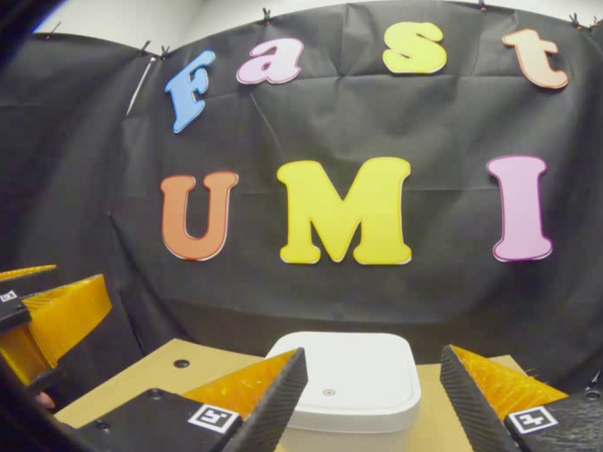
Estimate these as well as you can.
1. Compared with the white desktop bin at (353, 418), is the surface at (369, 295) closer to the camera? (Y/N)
N.
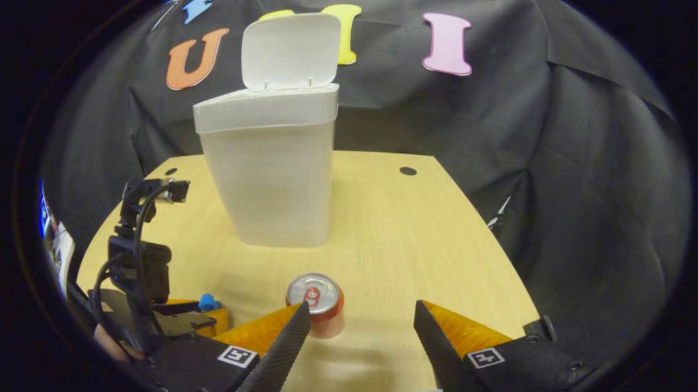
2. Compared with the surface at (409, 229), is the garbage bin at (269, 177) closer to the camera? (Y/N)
Y.
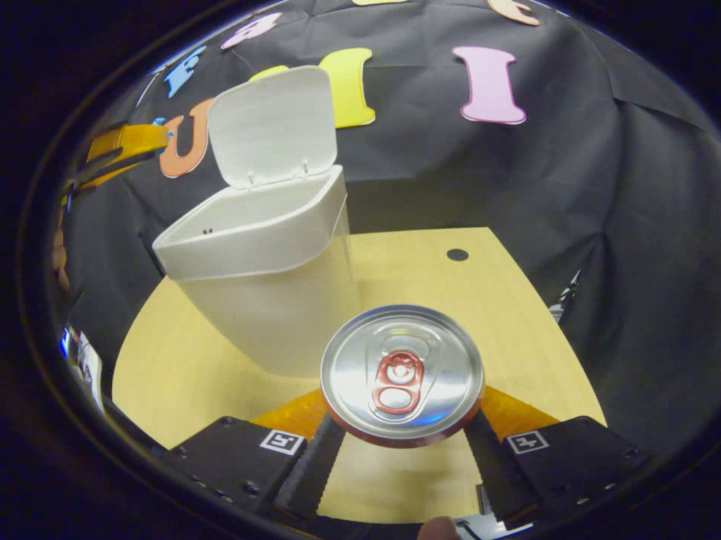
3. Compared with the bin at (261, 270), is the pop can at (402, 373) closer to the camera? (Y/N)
Y.
